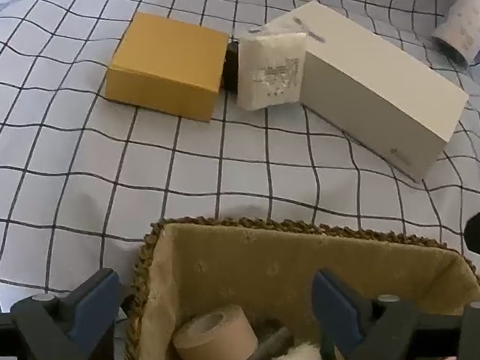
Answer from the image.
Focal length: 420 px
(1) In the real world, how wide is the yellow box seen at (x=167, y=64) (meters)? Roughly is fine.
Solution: about 0.08 meters
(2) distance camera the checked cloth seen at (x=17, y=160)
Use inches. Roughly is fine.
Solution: about 11 inches
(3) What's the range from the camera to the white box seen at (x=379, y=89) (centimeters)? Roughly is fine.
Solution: about 30 centimeters
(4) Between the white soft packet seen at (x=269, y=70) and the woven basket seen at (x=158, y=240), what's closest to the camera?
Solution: the woven basket
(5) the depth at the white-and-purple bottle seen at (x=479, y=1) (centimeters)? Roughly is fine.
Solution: about 41 centimeters
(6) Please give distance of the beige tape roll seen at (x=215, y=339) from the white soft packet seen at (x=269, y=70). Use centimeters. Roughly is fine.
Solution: about 19 centimeters
